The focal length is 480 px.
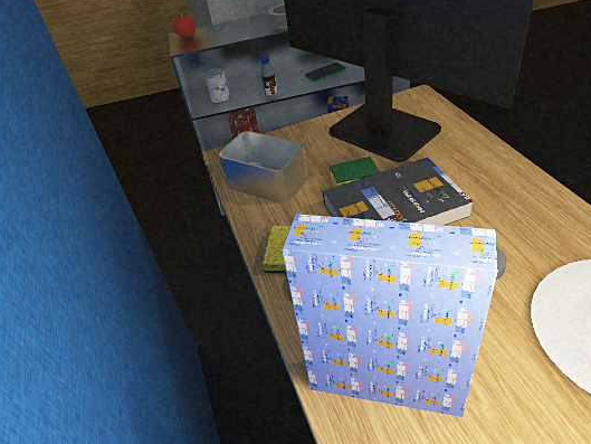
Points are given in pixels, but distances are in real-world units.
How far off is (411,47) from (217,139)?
50.36 inches

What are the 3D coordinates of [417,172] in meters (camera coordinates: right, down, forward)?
(0.239, -0.097, 0.943)

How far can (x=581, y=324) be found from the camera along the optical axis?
693 millimetres

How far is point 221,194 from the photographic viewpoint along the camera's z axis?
3.375 ft

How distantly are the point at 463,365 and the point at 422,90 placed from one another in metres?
0.88

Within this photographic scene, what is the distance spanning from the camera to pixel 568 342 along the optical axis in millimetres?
670

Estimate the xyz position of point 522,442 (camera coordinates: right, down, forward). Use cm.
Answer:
(27.8, 27.0, 59.1)

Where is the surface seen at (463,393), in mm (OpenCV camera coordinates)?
(202, 206, 581)

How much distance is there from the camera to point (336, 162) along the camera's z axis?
41.72 inches

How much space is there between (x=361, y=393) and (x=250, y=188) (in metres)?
0.50

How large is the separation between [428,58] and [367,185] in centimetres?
26.9

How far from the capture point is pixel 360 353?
1.900ft

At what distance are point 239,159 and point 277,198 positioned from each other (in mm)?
154

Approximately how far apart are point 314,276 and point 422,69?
0.62 meters

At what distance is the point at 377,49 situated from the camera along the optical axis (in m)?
0.97

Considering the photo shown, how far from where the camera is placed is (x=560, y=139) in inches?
86.76

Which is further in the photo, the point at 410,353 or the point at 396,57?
the point at 396,57

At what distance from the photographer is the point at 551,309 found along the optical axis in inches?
27.91

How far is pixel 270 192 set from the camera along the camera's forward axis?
3.195 feet
